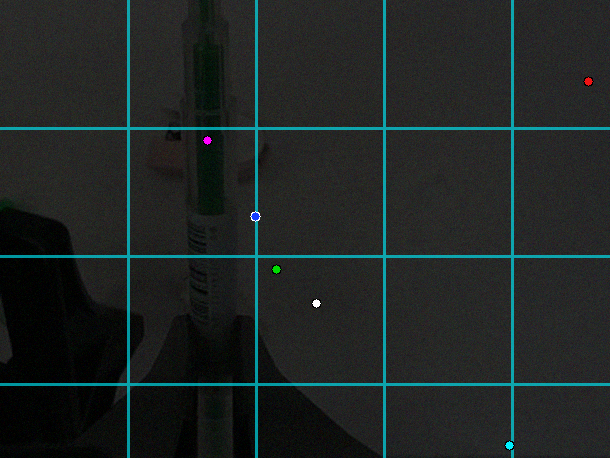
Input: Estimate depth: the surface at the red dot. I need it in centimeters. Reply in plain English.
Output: The surface at the red dot has a depth from the camera of 38 cm.
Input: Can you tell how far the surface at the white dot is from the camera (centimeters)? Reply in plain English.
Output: Along the camera's viewing axis, the surface at the white dot is 37 cm out.
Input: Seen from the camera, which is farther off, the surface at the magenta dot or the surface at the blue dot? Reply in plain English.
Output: Of the pair the surface at the magenta dot and the surface at the blue dot, the one farther out is the surface at the blue dot.
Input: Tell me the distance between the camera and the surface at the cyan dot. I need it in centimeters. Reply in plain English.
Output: In camera coordinates, the surface at the cyan dot has a depth of 36 cm.
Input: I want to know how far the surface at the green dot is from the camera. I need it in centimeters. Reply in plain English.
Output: The distance from the camera to the surface at the green dot is 38 cm.
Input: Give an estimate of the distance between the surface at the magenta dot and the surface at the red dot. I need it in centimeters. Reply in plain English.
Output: Between the surface at the magenta dot and the surface at the red dot, the distance is 31 cm.
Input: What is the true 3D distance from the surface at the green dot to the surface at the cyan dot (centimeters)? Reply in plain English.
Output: A straight line from the surface at the green dot to the surface at the cyan dot would be 15 cm long.
